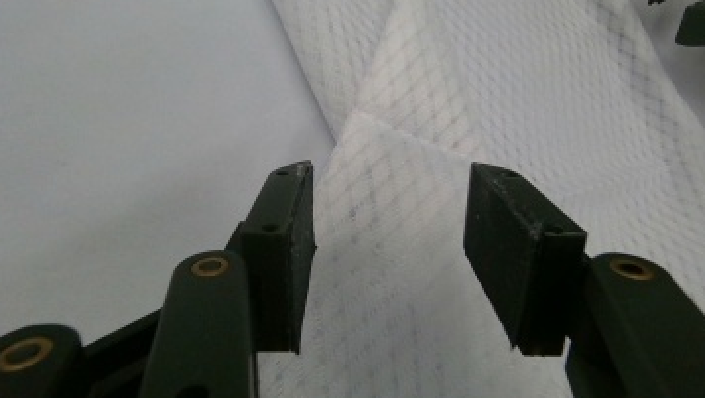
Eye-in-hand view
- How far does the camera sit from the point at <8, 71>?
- 11.7 cm.
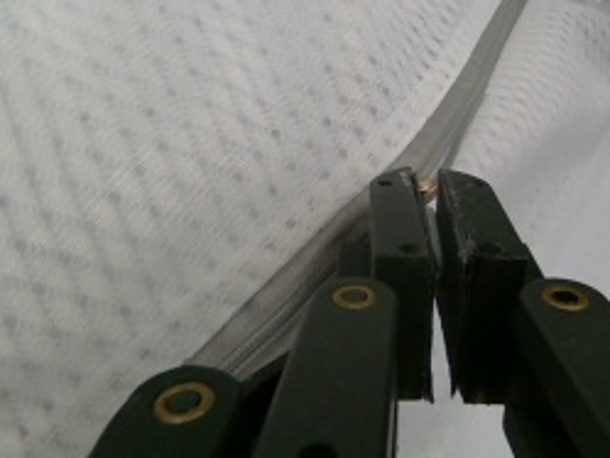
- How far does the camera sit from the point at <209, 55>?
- 14.6 cm.
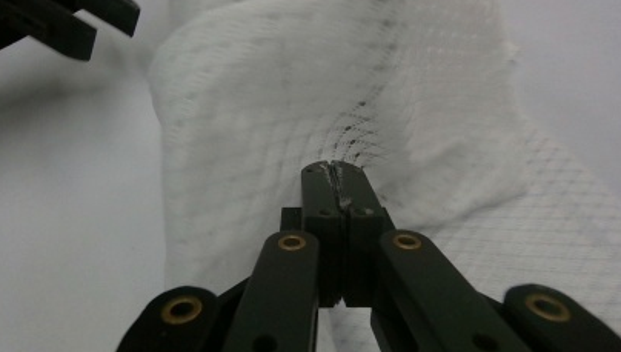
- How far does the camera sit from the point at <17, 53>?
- 35.8 cm.
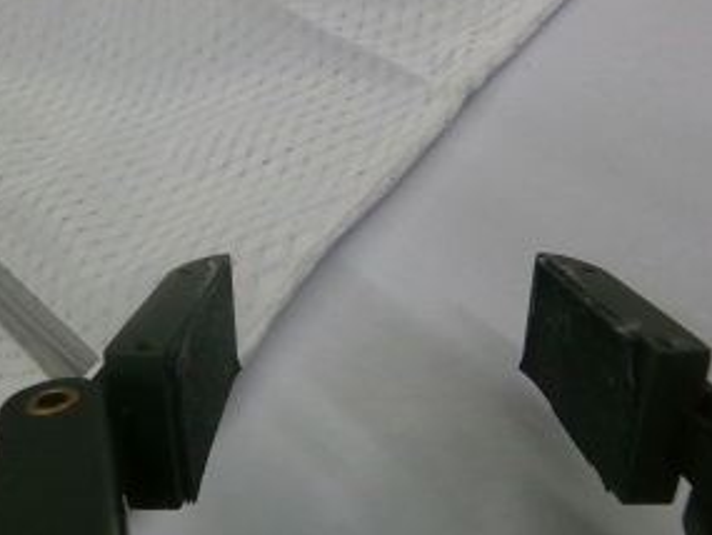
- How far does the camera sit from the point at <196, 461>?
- 7.4 cm.
